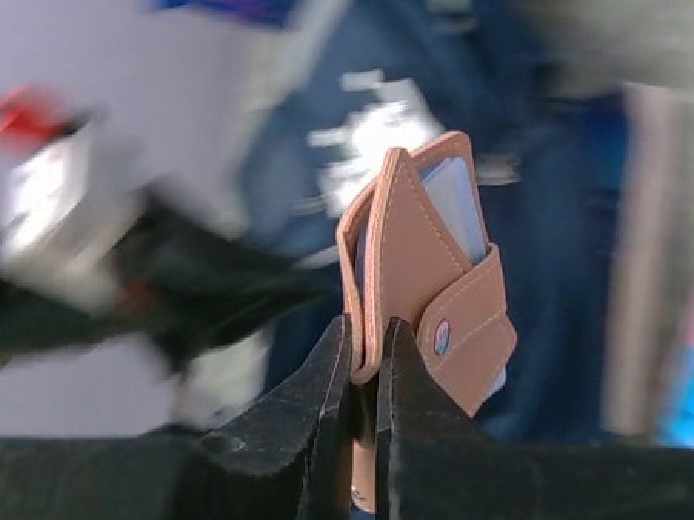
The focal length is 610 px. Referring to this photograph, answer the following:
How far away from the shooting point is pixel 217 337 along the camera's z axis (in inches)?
13.58

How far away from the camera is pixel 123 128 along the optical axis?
0.852 m

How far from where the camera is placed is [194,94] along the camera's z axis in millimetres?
906

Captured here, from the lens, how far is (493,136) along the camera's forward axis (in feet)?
1.136

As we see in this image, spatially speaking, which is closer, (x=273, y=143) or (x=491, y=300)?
(x=491, y=300)

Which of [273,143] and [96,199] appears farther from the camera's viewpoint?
[273,143]

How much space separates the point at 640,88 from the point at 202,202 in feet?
2.233

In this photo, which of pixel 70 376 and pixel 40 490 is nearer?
pixel 40 490

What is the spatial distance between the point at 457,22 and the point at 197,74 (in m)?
0.607

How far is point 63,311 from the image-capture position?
12.04 inches

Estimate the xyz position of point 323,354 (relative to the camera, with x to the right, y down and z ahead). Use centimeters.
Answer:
(-0.4, 1.8, 11.4)

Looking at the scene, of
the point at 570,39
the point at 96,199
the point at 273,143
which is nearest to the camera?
the point at 96,199

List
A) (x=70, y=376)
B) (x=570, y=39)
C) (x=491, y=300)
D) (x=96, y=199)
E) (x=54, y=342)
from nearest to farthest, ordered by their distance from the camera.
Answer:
(x=491, y=300) < (x=96, y=199) < (x=54, y=342) < (x=570, y=39) < (x=70, y=376)

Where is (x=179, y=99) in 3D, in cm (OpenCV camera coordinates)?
(-24.1, -23.3, 89.3)

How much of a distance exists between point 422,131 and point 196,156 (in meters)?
0.597

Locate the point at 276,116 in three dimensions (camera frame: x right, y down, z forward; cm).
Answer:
(-6.2, -12.8, 54.4)

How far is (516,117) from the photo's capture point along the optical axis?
340 millimetres

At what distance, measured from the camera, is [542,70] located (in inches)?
14.00

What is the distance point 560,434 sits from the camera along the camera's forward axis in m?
0.324

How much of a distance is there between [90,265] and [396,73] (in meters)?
0.240

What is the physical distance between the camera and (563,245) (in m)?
0.312

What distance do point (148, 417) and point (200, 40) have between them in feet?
1.833

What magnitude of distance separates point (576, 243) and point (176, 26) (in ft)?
2.469
